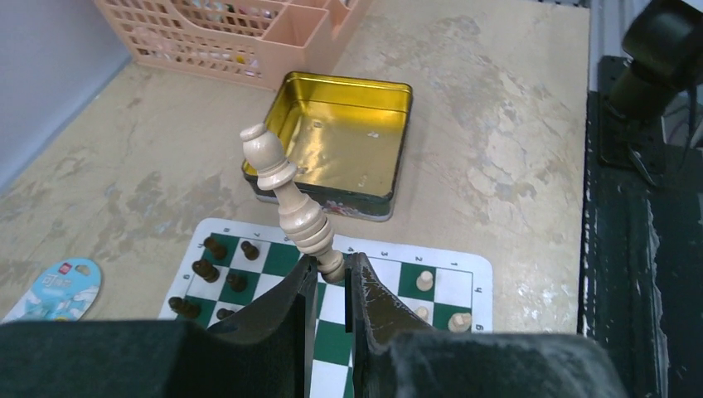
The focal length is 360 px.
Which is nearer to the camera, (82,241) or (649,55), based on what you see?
(649,55)

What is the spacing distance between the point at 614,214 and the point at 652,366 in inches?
6.15

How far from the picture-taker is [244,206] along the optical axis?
0.431 m

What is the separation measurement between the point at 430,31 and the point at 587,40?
0.241 m

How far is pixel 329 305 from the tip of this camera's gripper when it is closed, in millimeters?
228

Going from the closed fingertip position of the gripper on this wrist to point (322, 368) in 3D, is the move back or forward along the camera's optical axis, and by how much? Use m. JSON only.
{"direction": "forward", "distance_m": 0.184}

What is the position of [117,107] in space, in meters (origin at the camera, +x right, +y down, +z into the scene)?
(-0.362, -0.144, 0.533)

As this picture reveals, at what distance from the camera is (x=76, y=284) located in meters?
0.389

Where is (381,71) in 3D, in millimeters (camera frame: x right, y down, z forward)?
(38, -197, 537)

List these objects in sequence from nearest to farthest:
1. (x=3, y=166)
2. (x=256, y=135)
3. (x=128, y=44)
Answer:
(x=256, y=135) → (x=3, y=166) → (x=128, y=44)

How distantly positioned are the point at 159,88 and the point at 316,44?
0.879ft

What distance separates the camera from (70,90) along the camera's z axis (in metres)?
0.534

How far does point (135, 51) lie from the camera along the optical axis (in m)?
0.560

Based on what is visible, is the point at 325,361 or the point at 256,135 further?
the point at 325,361

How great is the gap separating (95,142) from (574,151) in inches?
25.47

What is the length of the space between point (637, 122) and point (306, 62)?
0.424 metres

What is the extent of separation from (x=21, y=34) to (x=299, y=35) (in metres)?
0.360

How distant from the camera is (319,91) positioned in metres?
0.482

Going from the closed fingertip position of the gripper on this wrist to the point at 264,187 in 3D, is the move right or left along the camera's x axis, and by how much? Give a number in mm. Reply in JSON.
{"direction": "left", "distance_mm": 23}

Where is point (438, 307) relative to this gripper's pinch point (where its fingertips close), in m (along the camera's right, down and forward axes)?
(0.090, 0.080, 0.207)

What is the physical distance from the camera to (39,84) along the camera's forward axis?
0.495 metres

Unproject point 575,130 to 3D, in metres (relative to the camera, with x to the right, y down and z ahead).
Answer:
(0.285, -0.093, 0.460)

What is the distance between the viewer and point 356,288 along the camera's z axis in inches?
4.16

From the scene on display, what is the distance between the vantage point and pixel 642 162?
413mm

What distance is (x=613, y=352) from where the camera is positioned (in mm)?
323

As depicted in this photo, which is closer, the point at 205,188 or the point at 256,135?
the point at 256,135

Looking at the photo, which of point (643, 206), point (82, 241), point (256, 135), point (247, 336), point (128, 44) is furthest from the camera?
point (128, 44)
